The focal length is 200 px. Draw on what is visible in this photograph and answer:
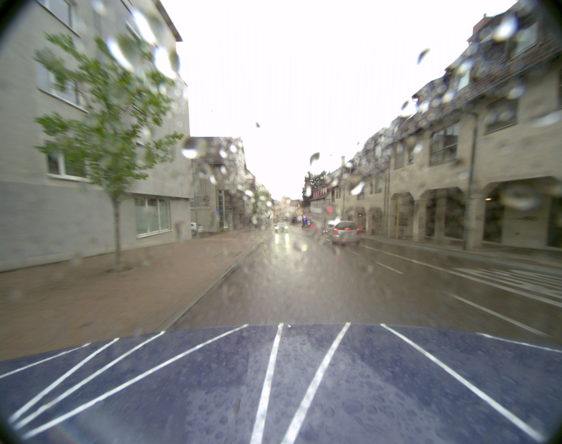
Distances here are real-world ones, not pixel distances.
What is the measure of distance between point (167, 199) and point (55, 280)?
28.7 ft

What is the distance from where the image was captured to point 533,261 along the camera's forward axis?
7552 mm

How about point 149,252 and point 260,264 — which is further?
point 149,252

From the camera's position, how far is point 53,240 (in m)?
6.58

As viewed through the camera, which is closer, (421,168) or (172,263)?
(172,263)

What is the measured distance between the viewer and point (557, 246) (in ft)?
28.1

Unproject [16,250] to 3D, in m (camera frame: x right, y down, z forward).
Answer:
(-7.62, 0.74, 5.67)

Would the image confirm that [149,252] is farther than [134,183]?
Yes

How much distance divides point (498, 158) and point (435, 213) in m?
7.82

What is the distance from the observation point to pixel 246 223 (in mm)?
40551

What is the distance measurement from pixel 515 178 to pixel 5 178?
16700 millimetres

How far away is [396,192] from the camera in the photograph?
15212mm

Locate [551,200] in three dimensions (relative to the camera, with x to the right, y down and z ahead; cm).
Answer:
(1192, -105, 875)

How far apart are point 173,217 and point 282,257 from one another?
9.29 metres

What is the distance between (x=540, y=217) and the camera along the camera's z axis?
9126 mm

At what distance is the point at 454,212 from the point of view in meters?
13.5

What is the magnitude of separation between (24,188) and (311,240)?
1506 centimetres

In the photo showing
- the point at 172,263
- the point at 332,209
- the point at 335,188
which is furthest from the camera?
the point at 332,209

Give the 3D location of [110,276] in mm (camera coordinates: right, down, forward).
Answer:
(-5041, 1533, 5782)

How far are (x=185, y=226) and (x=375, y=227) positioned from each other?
21476 millimetres

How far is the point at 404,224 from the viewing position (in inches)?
752

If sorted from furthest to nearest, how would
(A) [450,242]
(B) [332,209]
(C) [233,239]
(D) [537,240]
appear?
(B) [332,209] → (C) [233,239] → (A) [450,242] → (D) [537,240]

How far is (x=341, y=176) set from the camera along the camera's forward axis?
103 ft
